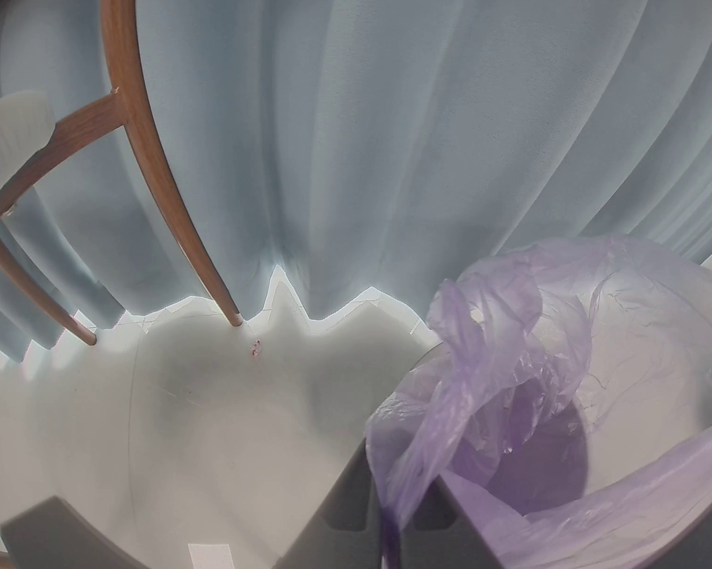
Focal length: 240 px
[INFO] range to the point at (x=454, y=140): 9.6 inches
[INFO] the point at (x=547, y=122) or the point at (x=314, y=383) in front: The point at (x=547, y=122)
[INFO] the point at (x=381, y=248) z distance from camera: 15.9 inches
[INFO] depth at the point at (x=302, y=514): 10.3 inches
[INFO] the point at (x=258, y=511) distance from lens: 10.0 inches
[INFO] camera depth of the point at (x=429, y=225): 13.3 inches
